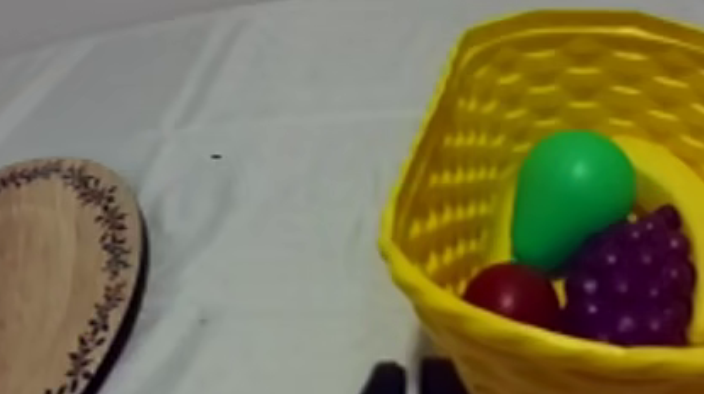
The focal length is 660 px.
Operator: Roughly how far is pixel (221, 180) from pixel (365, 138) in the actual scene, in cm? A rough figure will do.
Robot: 10
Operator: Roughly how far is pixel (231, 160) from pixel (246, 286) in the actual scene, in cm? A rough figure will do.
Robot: 12
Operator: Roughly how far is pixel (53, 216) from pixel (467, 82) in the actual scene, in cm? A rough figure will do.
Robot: 31
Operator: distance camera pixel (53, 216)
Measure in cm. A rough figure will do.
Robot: 45
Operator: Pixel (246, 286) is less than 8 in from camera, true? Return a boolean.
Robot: False
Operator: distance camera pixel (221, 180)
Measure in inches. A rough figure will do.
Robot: 18
